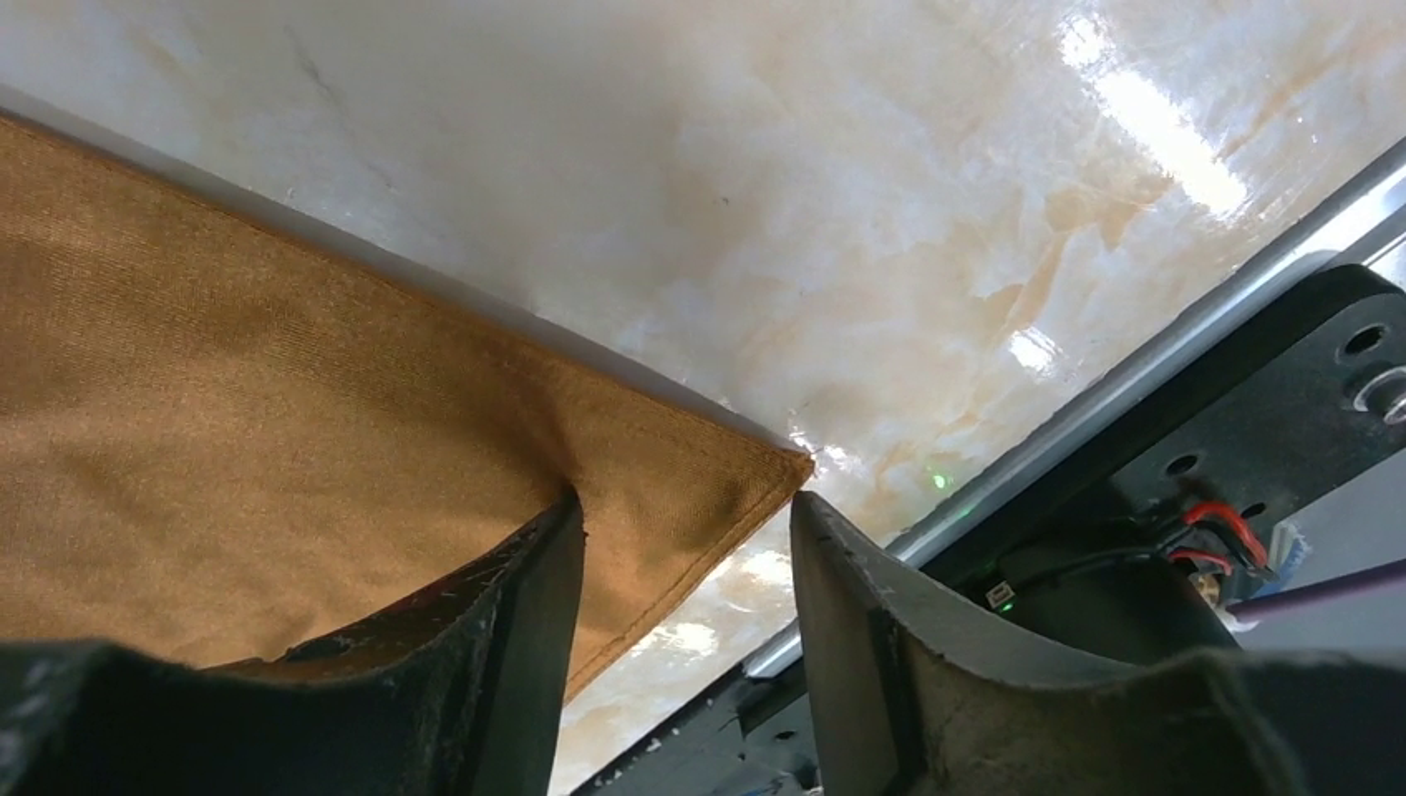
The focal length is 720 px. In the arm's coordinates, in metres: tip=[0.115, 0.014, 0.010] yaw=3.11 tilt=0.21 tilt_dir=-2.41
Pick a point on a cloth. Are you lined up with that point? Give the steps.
Cloth: pixel (286, 435)
Going straight down, the gripper lands at: (682, 490)
Gap right in the picture ≈ -0.069 m
Gap up in the picture ≈ 0.028 m
Picture right, in the arm's axes = (cos(yaw), sin(yaw)) = (cos(3.11), sin(3.11)) = (-1.000, 0.032)
Picture up, in the arm's axes = (-sin(yaw), cos(yaw)) = (-0.032, -1.000)
Move = gap right × picture right + gap up × picture up = -0.069 × (-1.000, 0.032) + 0.028 × (-0.032, -1.000) = (0.068, -0.030) m
Goal = tip + move = (0.115, 0.014) + (0.068, -0.030) = (0.183, -0.016) m
Distance to move = √(0.068² + (-0.030)²) = 0.074 m
Lined up (within 0.02 m)? 0.074 ≥ 0.02, so no
